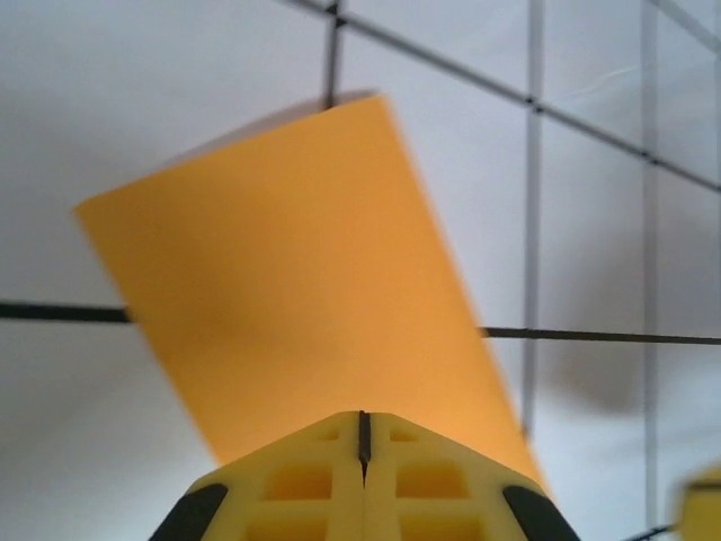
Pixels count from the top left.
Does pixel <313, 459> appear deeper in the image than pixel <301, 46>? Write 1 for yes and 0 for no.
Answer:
0
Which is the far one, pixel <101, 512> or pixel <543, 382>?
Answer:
Pixel <543, 382>
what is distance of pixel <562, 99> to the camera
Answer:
About 20.7 cm
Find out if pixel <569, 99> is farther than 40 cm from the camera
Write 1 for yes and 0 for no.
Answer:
0
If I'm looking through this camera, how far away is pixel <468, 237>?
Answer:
About 17.0 cm
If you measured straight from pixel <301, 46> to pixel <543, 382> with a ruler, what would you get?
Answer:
About 16.1 cm
